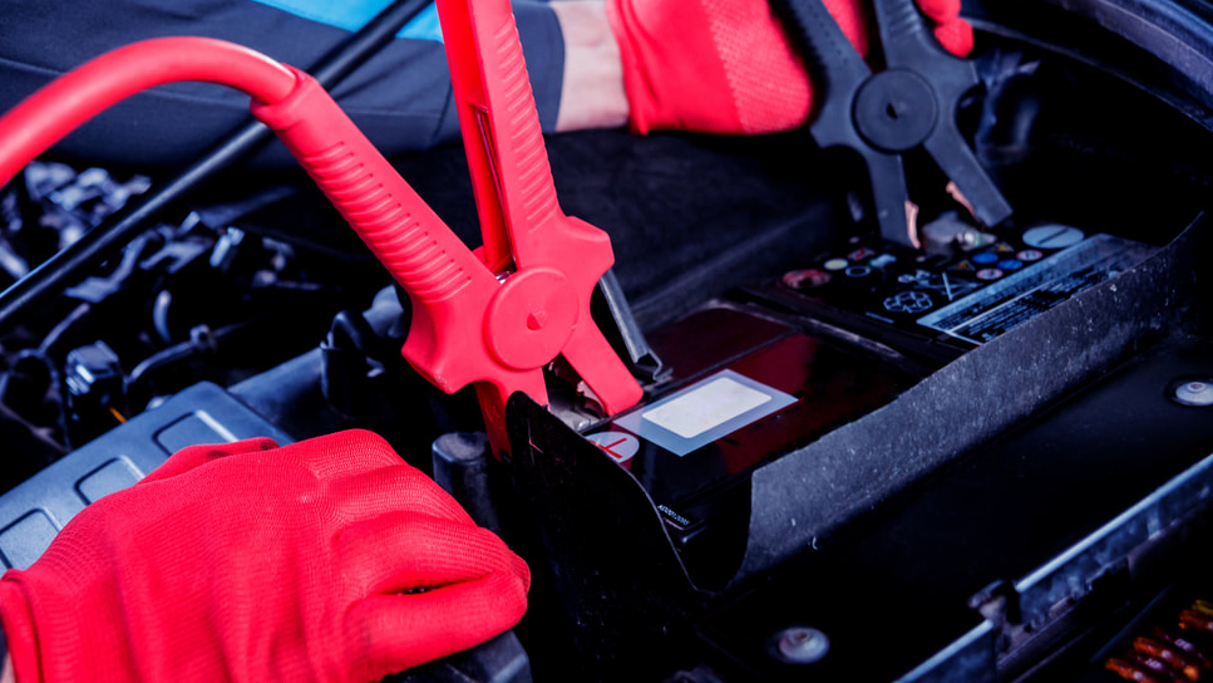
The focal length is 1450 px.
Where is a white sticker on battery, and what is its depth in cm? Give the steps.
Location: (704, 411)
Opposite edges: (617, 426), (785, 392)
Size in pixels = sqrt((785 - 617)^2 + (426 - 392)^2) = 171 px
True size ≈ 6.1 cm
Depth = focal length * true size / size in pixels = 1450 * 6.1 / 171 = 51.7 cm
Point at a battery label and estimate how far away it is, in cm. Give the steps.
Location: (1035, 288)
Opposite edges: (925, 327), (1145, 246)
Size in pixels = sqrt((1145 - 925)^2 + (327 - 246)^2) = 234 px
True size ≈ 9.0 cm
Depth = focal length * true size / size in pixels = 1450 * 9.0 / 234 = 55.8 cm
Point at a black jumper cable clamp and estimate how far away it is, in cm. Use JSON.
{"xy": [893, 89], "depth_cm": 61.7}
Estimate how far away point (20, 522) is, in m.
0.55
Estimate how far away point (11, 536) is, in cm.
54.1
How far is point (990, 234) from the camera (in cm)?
61.3
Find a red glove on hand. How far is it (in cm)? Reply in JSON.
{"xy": [733, 24], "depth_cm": 64.5}
